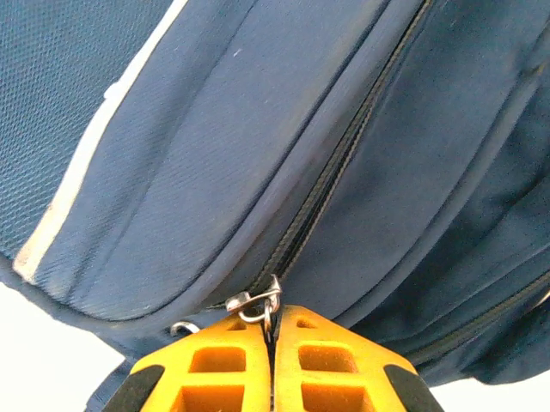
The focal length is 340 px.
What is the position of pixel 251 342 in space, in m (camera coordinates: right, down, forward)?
(-0.005, 0.029, 0.072)

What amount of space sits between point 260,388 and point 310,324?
27 mm

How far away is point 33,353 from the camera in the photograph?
0.872ft

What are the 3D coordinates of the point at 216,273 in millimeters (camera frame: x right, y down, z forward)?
(-14, 17, 81)

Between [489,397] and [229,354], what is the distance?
0.484 ft

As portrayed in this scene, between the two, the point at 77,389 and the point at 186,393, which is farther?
the point at 77,389

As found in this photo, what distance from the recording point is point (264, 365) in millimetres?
63

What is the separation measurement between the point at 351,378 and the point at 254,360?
0.73 inches

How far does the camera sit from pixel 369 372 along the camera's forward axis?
61 millimetres

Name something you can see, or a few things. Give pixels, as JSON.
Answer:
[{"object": "zip", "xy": [344, 163]}]

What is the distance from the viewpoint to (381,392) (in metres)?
0.055

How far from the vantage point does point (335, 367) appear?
0.073m

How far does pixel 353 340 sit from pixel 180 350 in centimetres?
3.7

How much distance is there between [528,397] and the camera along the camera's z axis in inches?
5.84

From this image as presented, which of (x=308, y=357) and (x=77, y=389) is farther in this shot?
(x=77, y=389)

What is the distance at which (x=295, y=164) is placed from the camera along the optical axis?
7.9 centimetres

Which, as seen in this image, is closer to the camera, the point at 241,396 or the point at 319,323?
the point at 241,396

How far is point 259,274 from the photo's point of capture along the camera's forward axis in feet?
0.286
